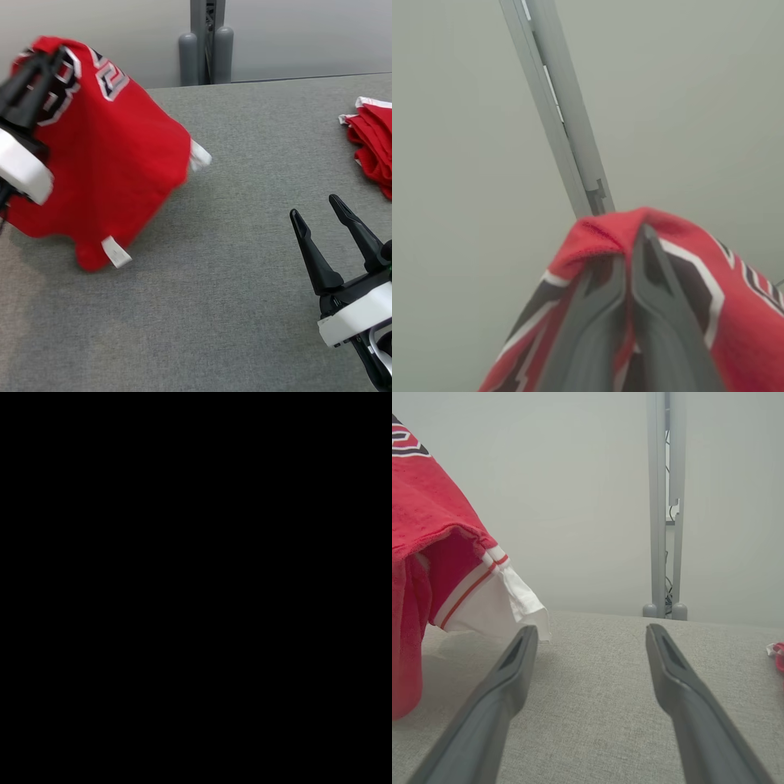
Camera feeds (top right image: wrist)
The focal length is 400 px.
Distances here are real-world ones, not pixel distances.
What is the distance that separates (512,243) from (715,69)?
461 mm

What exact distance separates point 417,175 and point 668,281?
0.49 metres

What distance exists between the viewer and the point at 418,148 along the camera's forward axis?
507mm

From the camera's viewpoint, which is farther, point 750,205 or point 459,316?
point 750,205

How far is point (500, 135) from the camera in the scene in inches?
21.77

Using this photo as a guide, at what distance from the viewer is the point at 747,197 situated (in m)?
0.80

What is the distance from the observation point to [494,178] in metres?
0.56

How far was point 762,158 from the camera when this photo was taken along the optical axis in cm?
78.8

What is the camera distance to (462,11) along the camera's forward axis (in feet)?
1.65

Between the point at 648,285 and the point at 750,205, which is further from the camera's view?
the point at 750,205

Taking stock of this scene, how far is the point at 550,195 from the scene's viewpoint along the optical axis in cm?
60.3

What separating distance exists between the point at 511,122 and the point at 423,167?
0.12 metres

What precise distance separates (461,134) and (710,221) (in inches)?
19.11

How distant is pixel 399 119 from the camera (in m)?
0.49

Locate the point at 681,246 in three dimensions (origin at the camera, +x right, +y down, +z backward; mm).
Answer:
(23, 13, -99)

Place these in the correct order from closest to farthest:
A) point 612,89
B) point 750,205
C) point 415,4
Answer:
point 415,4
point 612,89
point 750,205

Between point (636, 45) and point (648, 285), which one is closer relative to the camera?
point (648, 285)

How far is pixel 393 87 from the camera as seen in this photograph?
481mm

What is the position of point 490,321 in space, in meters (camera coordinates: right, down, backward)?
(-0.136, 0.179, -0.592)

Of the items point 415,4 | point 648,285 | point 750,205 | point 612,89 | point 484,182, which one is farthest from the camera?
point 750,205

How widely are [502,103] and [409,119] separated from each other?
0.12m

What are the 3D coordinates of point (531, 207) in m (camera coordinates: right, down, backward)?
(-0.080, 0.018, -0.592)
